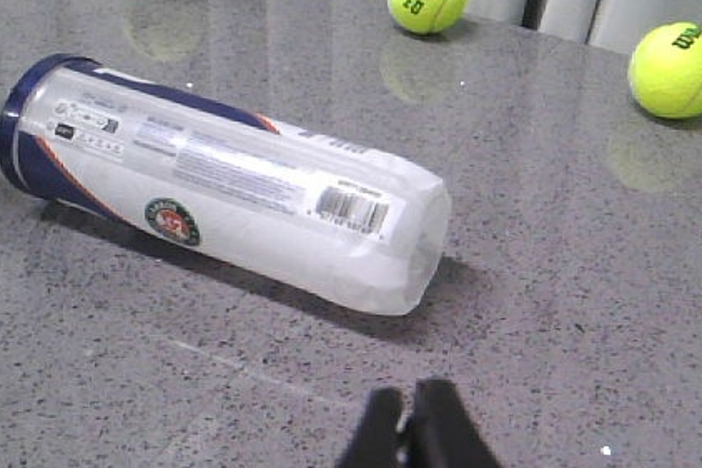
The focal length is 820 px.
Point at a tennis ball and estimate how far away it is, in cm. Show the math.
Pixel: (679, 70)
Opposite edges: (678, 22), (678, 117)
Span in pixels = 117 - 22 = 95 px
Actual span: about 6.6 cm
Distance from the camera = focal length * actual span / span in pixels = 820 * 6.6 / 95 = 57.0 cm
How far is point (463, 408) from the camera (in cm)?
10.2
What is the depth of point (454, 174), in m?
0.510
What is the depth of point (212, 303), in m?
0.389
